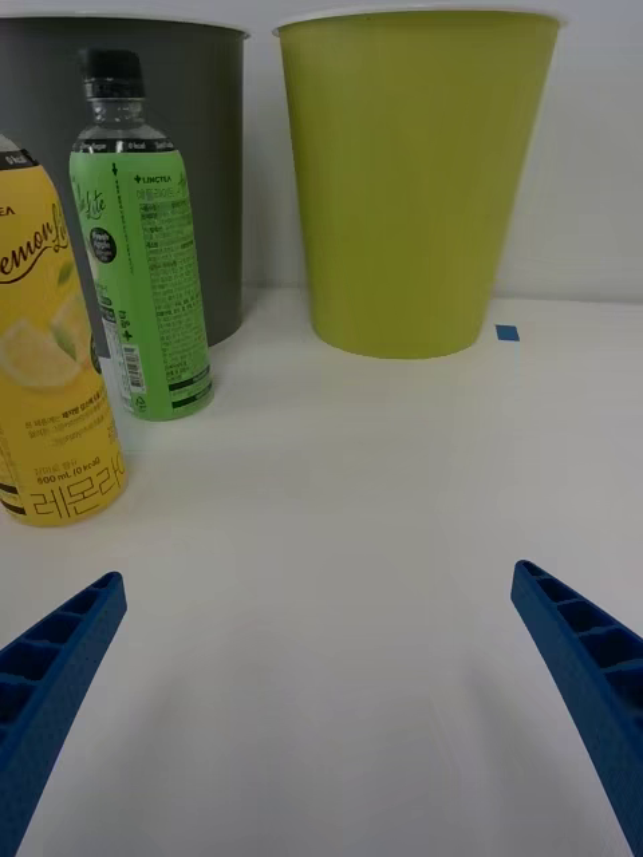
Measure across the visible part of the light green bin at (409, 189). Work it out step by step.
Physical span: about 22.8 cm
Opposite edges: (419, 11), (419, 358)
Apparent span = 358 - 11 = 347 px
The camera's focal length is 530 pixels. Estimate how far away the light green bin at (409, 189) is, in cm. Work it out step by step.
Depth = focal length * physical span / apparent span = 530 * 22.8 / 347 = 34.8 cm
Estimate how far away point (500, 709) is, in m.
0.186
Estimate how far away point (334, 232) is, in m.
0.396
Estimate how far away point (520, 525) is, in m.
0.266
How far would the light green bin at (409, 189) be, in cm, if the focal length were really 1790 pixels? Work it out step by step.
Depth = focal length * physical span / apparent span = 1790 * 22.8 / 347 = 117.6 cm
